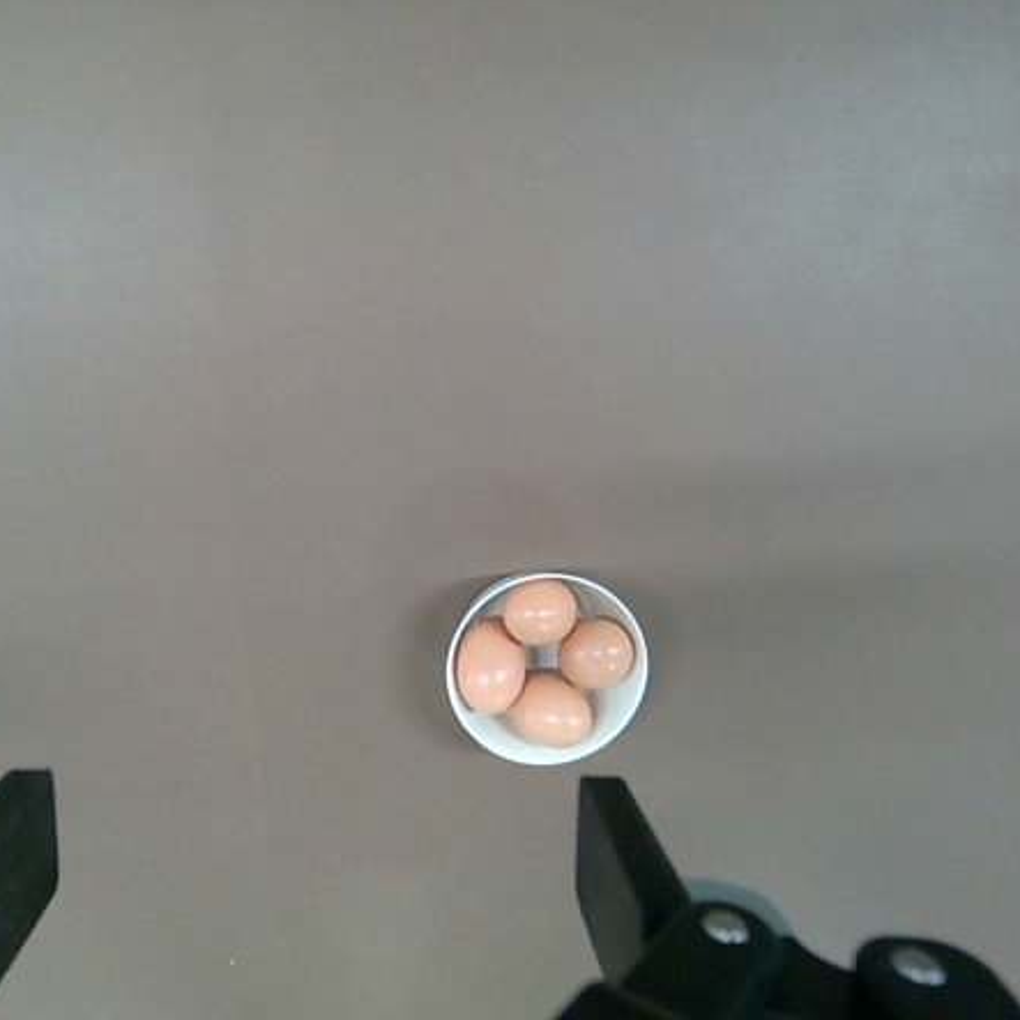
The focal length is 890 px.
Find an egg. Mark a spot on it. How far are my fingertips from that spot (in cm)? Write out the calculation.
Where the fingertips would meet: at (324, 795), depth ~ 16.4 cm
Egg: at (549, 714), depth ~ 51.4 cm
Forward = object depth - fingertip depth = 51.4 - 16.4 = 35.0 cm
Right of the fingertips ~ 10.7 cm
Down from the fingertips ~ 8.1 cm
Straight-line distance = sqrt(forward**2 + right**2 + down**2) = sqrt(35.0**2 + 10.7**2 + 8.1**2) = 37.5 cm
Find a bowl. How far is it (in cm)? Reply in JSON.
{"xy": [615, 703], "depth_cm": 52.8}
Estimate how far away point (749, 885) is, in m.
0.592
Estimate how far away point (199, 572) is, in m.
0.555
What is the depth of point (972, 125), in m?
0.516
